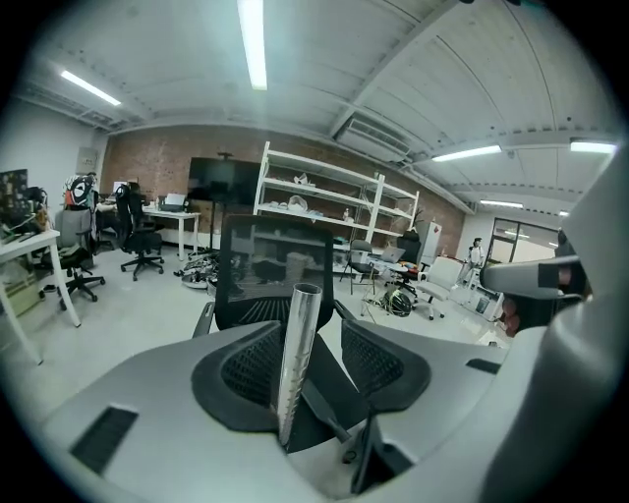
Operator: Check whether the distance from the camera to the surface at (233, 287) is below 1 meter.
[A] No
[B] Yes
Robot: B
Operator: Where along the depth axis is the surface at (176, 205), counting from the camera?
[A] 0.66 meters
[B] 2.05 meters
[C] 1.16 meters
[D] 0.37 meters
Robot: B
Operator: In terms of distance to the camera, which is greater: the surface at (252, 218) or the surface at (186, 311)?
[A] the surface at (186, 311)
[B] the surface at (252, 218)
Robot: A
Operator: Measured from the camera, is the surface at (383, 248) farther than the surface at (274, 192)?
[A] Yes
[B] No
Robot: A
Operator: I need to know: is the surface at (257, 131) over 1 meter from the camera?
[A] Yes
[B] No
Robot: A
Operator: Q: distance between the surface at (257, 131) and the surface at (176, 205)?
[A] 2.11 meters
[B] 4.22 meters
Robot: A
